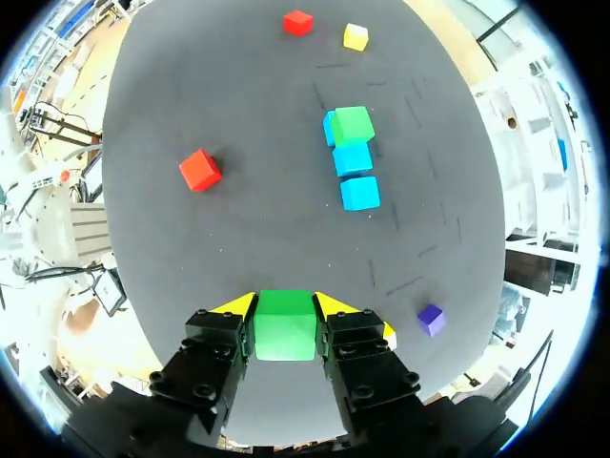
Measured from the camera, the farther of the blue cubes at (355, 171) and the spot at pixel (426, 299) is the spot at pixel (426, 299).
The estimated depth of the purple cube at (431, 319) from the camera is 20.4 cm.
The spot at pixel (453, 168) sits 21.2 cm from the camera.
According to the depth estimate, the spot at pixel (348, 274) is 21.6 cm from the camera.
